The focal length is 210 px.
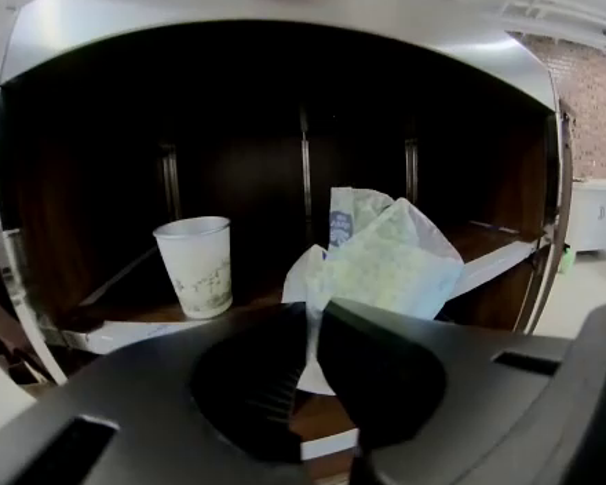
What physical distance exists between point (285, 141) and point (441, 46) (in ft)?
1.362

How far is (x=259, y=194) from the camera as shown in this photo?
1.654 feet

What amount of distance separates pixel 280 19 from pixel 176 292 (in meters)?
0.241

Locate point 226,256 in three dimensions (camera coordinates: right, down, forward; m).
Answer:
(-0.076, 0.016, 0.202)

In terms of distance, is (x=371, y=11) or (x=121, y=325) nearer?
(x=371, y=11)

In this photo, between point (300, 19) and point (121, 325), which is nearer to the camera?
point (300, 19)

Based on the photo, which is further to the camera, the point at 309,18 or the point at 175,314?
the point at 175,314

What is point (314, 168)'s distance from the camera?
0.511 metres

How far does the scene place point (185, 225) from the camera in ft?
0.670

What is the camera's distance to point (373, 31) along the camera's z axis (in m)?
0.091

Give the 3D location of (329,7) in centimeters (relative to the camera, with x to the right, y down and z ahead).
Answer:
(1.9, -14.7, 8.0)

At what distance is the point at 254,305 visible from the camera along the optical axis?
216 millimetres

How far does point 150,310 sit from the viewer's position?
0.204m

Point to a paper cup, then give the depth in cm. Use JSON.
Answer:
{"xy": [196, 266], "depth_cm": 17.2}

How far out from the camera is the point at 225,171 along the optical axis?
18.45 inches

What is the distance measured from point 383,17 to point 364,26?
0.90 inches

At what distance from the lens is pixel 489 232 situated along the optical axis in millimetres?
346

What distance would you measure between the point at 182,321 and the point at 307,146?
0.460m
